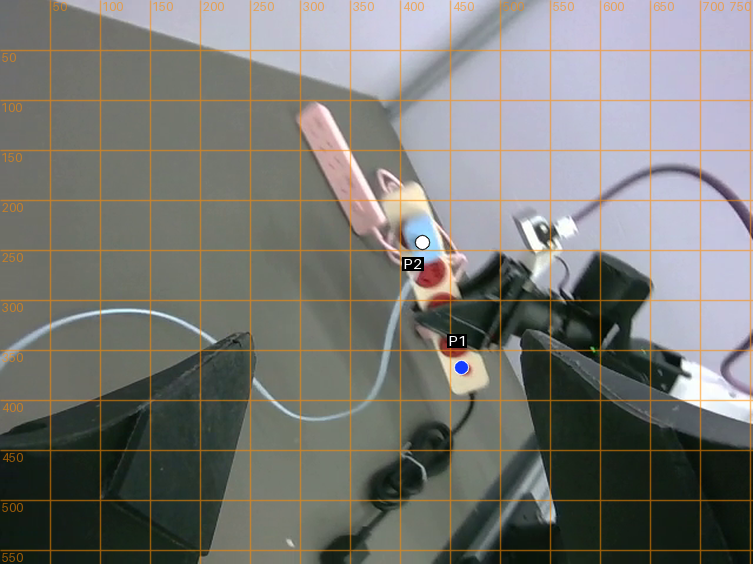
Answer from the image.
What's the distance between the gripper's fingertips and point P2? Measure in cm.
30.5 cm
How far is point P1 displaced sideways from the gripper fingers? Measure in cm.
right 8.8 cm
